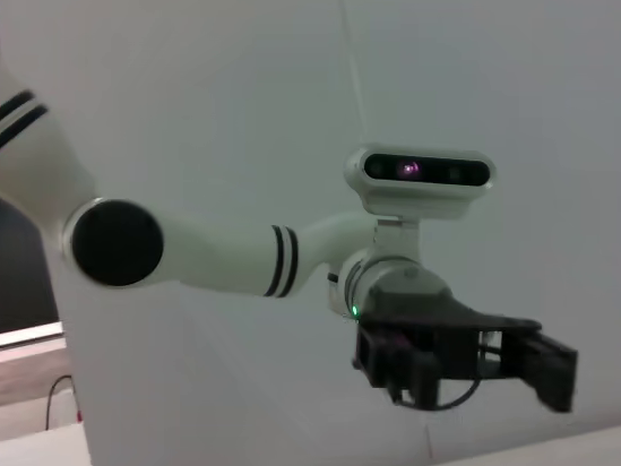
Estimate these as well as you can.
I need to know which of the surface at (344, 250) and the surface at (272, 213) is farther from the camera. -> The surface at (272, 213)
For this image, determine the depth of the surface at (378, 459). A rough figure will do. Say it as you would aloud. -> Thirty-two inches
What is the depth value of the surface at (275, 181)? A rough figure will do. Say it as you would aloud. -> Thirty-one inches
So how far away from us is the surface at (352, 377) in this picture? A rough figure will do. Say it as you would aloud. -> Thirty-one inches
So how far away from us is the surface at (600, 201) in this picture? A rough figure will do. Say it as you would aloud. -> Thirty-two inches
